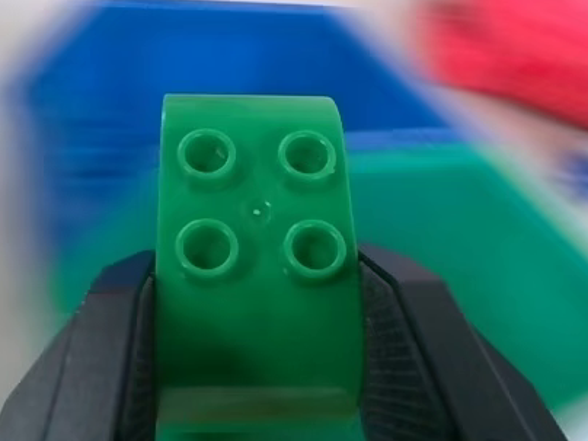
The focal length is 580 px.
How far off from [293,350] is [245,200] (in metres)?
0.024

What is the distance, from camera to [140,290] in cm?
7.7

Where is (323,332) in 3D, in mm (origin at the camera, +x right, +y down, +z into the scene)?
(4, 16, 85)

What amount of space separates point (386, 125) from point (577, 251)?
0.321 feet

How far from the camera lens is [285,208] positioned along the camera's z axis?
92 millimetres

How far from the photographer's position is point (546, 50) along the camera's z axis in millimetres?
429

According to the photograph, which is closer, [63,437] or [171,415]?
[63,437]

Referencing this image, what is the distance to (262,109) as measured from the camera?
0.099 metres

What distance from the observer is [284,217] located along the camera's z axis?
0.091 metres

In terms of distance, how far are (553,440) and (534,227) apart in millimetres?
162

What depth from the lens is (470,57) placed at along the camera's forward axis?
0.440 metres

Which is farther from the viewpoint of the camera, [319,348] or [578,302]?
[578,302]

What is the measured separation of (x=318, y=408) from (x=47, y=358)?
40 mm

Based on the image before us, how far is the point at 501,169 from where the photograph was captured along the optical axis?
0.735 feet

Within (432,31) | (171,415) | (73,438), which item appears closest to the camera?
(73,438)

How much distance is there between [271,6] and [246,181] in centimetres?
22.1

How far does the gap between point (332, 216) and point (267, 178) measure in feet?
0.040

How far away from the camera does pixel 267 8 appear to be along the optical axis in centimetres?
28.7

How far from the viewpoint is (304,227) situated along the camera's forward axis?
3.49 inches

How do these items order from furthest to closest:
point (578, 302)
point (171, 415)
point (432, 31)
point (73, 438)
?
point (432, 31) > point (578, 302) > point (171, 415) > point (73, 438)

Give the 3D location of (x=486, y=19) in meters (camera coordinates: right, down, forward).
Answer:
(0.137, -0.144, 0.430)

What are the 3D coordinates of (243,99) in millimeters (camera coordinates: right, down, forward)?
(-9, -21, 100)

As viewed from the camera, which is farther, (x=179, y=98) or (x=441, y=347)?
(x=179, y=98)
